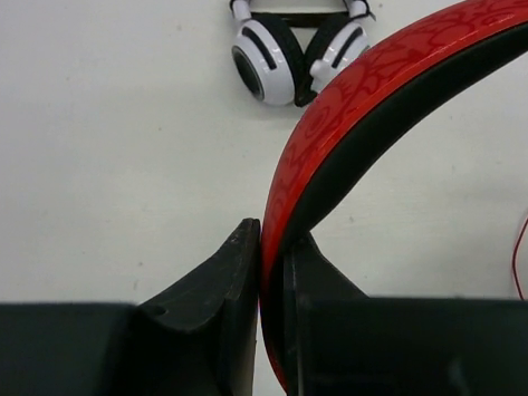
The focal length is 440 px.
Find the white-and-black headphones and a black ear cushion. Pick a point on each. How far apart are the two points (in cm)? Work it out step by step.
White-and-black headphones: pixel (280, 74), depth ≈ 44.3 cm
Black ear cushion: pixel (282, 35), depth ≈ 43.8 cm
Offset in the image plane ≈ 3.8 cm
Depth offset = 44.3 − 43.8 = 0.5 cm
Distance = √(offset in the image plane² + depth offset²) = √(3.8² + 0.5²) = 3.8 cm
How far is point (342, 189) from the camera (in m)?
0.109
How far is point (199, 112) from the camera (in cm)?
51.3
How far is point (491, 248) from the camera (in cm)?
51.6
